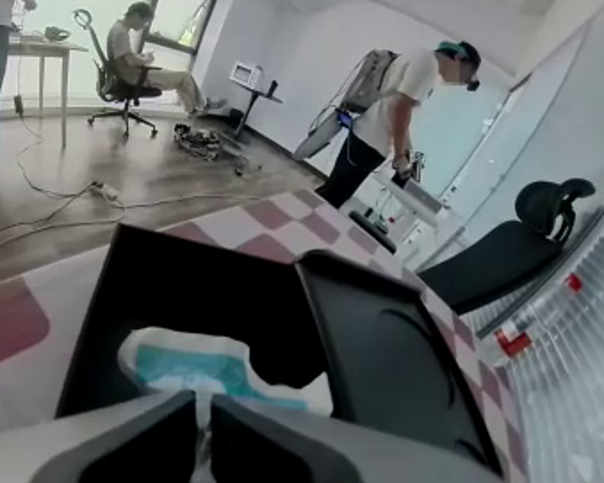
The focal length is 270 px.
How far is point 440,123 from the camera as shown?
3375 mm

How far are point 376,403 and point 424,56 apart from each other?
164.4 centimetres

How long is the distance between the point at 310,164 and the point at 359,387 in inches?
175.13

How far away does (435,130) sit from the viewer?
3420 mm

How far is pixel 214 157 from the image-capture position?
2.823 meters

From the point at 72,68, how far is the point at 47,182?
1.827 metres

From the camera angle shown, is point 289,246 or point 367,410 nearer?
point 367,410

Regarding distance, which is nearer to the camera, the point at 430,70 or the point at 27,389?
the point at 27,389

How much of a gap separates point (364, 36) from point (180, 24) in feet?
7.982

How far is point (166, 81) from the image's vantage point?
2.135m

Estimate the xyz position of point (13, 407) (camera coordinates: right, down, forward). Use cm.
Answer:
(-14.9, 9.1, 7.2)

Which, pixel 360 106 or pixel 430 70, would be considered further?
pixel 360 106

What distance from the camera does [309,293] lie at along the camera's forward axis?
0.576 feet

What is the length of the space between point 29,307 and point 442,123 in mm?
4113

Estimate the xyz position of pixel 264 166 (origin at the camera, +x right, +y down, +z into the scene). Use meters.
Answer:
(-0.451, -0.974, 3.446)

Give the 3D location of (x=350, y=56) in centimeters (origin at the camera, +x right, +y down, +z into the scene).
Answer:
(80.0, -255.0, 354.2)

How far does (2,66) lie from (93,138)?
3.889 feet

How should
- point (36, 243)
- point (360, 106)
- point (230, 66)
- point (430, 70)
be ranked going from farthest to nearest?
point (230, 66), point (360, 106), point (430, 70), point (36, 243)

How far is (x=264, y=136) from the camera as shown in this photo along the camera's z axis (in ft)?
14.403

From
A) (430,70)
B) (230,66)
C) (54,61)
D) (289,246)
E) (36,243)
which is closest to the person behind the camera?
(289,246)

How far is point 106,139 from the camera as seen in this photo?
194.1 cm

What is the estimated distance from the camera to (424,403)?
160 mm

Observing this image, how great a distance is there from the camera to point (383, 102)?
57.56 inches
